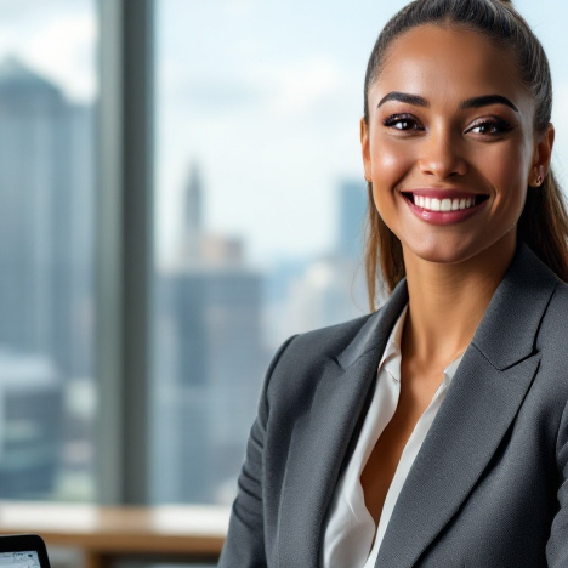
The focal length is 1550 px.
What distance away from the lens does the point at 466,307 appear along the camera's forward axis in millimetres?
1826

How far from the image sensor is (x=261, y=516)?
1.89 m

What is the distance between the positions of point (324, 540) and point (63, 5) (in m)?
2.93

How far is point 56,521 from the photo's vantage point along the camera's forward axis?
3875mm

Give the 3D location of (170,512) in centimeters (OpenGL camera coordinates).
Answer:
(-30, -61, -412)

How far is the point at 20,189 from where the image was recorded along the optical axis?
441 cm

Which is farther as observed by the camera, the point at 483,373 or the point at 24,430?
the point at 24,430

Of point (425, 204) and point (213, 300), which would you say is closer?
point (425, 204)

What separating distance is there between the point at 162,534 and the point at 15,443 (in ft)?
2.93

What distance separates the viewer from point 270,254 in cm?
427

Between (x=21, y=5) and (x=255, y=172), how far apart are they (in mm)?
825

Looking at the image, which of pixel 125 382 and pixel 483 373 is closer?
pixel 483 373

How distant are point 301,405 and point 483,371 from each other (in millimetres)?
285

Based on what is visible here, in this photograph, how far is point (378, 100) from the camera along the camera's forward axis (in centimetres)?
182

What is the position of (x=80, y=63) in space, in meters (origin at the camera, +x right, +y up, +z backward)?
(-0.57, 0.62, -4.38)

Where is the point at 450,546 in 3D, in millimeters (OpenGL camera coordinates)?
(173, -272, -1595)

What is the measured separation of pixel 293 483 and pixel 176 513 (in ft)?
7.65

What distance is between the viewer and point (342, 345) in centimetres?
193

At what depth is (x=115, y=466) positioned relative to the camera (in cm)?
433

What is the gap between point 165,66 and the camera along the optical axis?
14.3 ft

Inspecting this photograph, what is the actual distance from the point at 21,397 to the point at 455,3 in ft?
9.30
